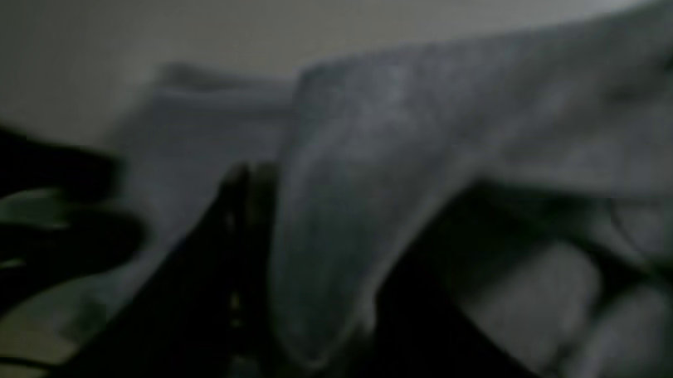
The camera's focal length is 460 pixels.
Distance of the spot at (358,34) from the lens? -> 26.6 centimetres
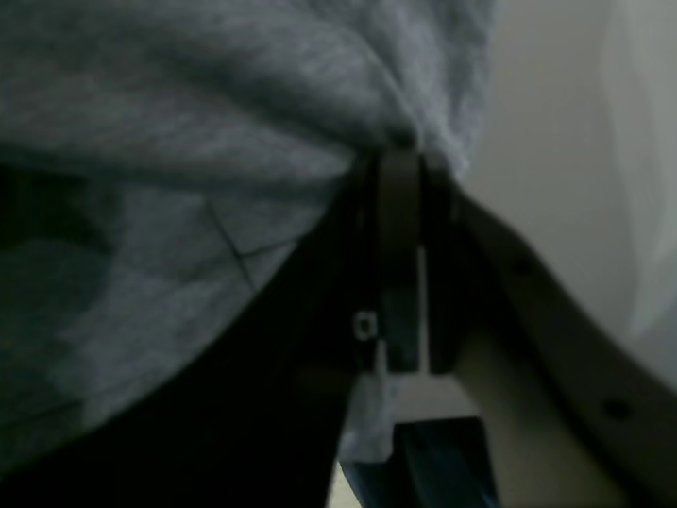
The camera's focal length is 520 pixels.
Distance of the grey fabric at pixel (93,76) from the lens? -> 12.4 centimetres
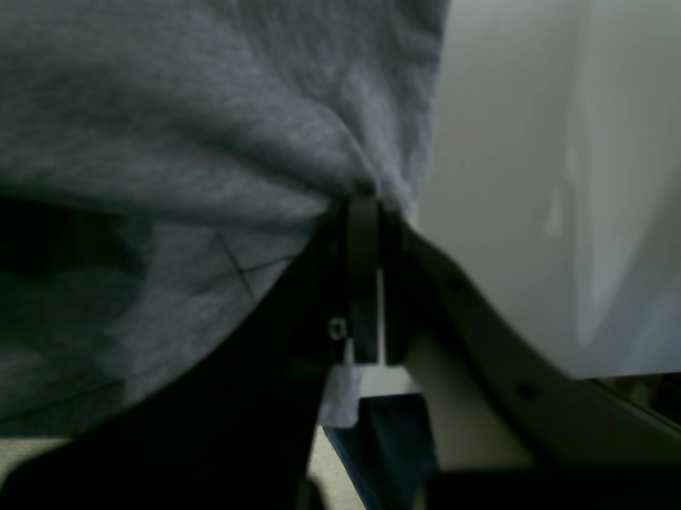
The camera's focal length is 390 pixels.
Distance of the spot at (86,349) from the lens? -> 13.9 centimetres
